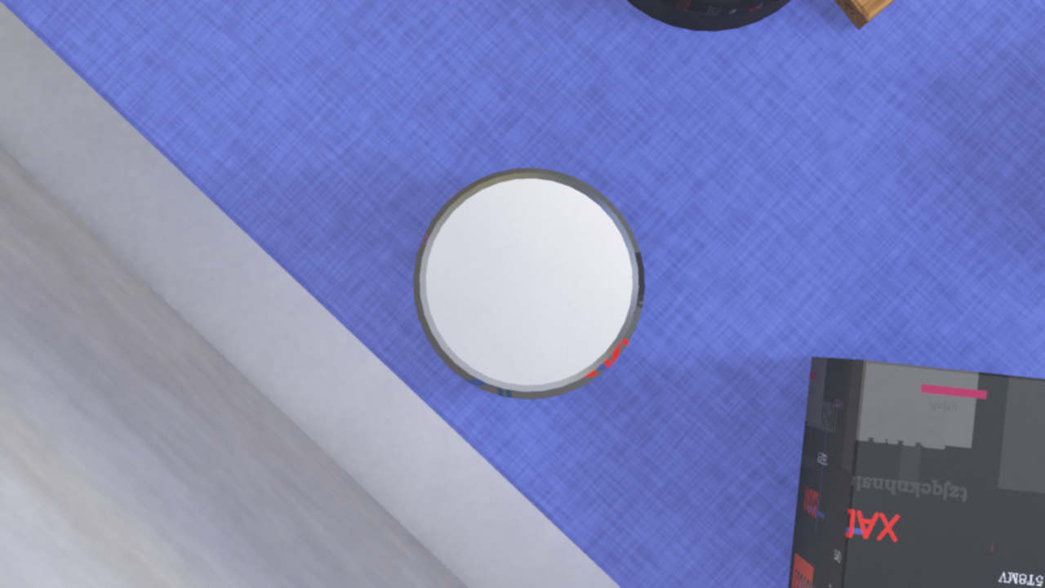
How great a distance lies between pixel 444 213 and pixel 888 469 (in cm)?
15.3

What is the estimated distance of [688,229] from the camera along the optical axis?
2.521ft

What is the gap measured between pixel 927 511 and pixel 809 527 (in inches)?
3.32

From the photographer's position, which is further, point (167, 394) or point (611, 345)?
point (167, 394)

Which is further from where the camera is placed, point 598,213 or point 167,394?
point 167,394

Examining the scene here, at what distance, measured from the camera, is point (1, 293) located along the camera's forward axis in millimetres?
1016

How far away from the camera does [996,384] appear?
25.52 inches

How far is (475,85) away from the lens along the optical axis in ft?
2.525

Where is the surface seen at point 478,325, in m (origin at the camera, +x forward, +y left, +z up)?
(0.658, 0.013, -0.009)

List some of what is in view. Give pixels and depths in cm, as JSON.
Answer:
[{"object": "jar", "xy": [529, 283], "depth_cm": 65.9}]

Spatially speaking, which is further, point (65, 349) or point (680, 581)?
point (65, 349)

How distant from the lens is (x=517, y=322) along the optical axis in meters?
0.658

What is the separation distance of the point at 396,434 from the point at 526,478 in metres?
0.751

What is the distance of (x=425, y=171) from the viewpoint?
0.769 metres

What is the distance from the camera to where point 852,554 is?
647 millimetres

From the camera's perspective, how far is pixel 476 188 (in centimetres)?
66.1

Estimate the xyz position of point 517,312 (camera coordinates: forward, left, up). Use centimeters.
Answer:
(65.8, 0.2, -0.6)

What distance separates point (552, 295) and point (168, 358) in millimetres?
662
